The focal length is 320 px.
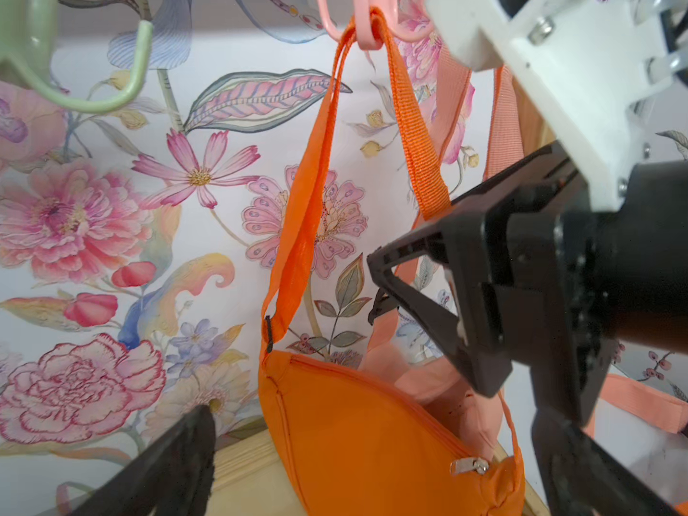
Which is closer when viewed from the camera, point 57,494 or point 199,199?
point 199,199

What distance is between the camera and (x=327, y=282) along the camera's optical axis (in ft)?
1.451

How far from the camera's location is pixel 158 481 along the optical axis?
0.079 m

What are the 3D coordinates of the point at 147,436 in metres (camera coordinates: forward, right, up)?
(0.450, -0.247, -0.210)

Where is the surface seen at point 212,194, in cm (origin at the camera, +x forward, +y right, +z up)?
(34.2, -13.2, 6.2)

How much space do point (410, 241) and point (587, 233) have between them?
0.199 ft

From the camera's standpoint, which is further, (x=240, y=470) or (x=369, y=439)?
(x=240, y=470)

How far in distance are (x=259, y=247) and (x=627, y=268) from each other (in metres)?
0.351

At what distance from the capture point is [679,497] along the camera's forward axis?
1.193ft

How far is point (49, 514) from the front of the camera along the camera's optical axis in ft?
1.468

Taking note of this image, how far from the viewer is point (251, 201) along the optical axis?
0.359m

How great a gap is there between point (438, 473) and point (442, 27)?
31.0 centimetres

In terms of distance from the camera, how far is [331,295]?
1.493 feet

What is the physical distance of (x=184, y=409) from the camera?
0.452 metres

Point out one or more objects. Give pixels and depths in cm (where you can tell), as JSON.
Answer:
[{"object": "pink hook", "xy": [370, 34]}, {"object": "orange bag", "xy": [367, 447], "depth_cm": 33.4}]

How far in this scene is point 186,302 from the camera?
0.390 metres

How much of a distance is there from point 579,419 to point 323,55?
33.2 centimetres

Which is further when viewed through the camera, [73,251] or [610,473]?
[73,251]
